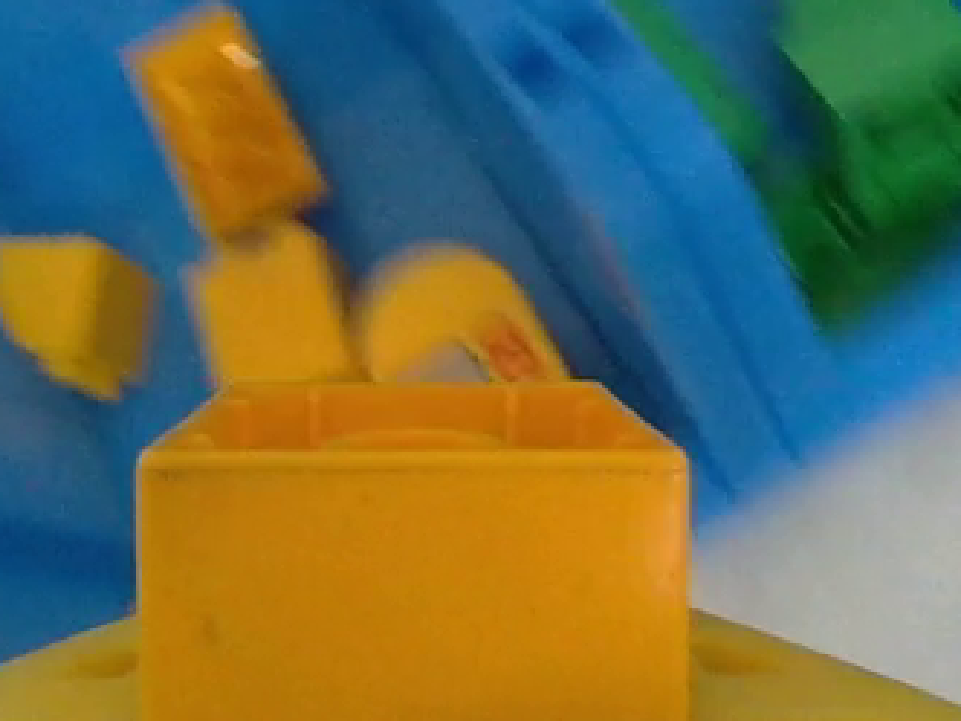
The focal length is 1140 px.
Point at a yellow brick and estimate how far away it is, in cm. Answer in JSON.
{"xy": [415, 670], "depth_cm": 6.3}
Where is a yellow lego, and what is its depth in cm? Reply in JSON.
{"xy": [235, 149], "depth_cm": 29.1}
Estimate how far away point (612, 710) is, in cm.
6.3
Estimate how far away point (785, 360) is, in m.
0.186
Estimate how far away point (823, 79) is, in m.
0.226
